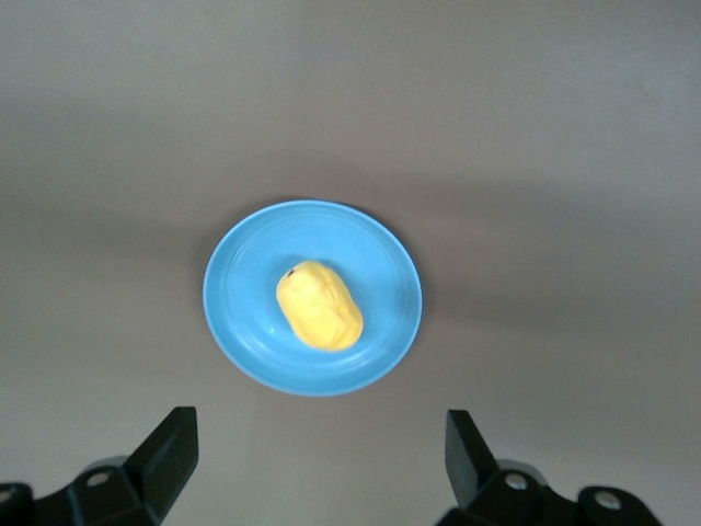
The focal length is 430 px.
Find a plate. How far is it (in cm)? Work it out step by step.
Pixel: (290, 232)
Opposite edges: (204, 298), (422, 298)
Size in pixels = 422 − 204 = 218 px
True size ≈ 19.8 cm
Distance from the camera = focal length × true size / size in pixels = 430 × 19.8 / 218 = 39.1 cm
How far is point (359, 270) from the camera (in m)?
0.390
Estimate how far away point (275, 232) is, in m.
0.378
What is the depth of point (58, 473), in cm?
50.0
